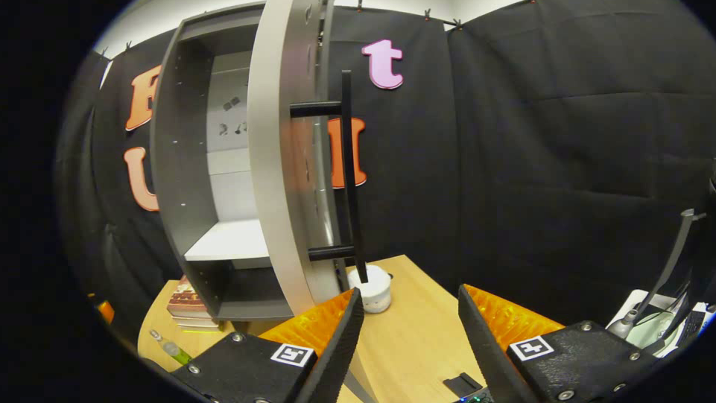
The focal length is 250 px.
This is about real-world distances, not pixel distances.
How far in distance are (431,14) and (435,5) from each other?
22.94 inches

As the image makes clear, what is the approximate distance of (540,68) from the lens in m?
0.530

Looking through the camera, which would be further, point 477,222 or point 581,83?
point 477,222

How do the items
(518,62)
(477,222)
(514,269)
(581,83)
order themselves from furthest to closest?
(477,222) → (514,269) → (518,62) → (581,83)

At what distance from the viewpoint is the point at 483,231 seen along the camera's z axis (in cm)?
99.4

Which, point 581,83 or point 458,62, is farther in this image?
point 458,62

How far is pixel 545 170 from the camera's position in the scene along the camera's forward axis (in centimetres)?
64.2

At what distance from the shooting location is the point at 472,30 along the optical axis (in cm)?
76.0

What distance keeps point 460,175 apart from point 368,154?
1.566ft

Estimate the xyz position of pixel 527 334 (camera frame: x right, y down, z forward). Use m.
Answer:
(0.069, 0.070, 0.069)

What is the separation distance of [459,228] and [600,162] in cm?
79.2

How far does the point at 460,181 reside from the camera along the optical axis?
3.581 feet

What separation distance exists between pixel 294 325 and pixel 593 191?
84.2cm

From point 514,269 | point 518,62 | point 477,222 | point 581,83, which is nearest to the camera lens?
point 581,83

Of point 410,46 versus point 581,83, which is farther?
point 410,46

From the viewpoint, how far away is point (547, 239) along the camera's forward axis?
0.667 meters

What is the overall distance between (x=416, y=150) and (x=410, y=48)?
568 millimetres

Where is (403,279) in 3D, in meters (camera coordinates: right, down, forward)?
(0.174, 0.369, 0.922)

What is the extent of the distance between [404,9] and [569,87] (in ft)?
4.303

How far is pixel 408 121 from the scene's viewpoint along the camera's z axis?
37.80 inches

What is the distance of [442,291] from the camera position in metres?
0.781

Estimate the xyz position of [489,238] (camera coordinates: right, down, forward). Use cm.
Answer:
(59.3, 20.8, 96.6)

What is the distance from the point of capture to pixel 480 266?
3.428 ft
